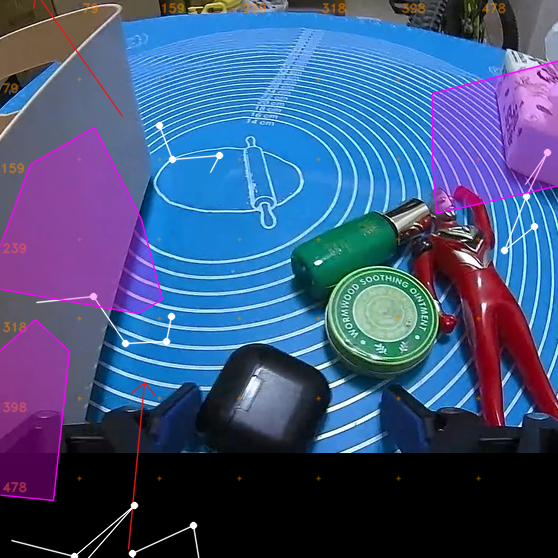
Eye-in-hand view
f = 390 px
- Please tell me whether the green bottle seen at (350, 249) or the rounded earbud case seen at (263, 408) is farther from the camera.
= green bottle
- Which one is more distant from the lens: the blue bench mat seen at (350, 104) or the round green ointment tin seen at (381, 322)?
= blue bench mat
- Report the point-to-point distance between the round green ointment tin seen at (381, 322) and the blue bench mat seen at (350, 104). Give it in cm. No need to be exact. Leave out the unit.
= 21
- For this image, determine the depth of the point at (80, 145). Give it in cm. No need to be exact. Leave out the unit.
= 14
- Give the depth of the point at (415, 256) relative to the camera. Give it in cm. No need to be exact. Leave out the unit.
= 19
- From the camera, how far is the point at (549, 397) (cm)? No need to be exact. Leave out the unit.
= 13
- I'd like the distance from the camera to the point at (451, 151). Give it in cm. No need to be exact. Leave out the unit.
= 27
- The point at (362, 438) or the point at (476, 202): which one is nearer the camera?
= point at (362, 438)
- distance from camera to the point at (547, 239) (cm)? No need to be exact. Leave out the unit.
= 21
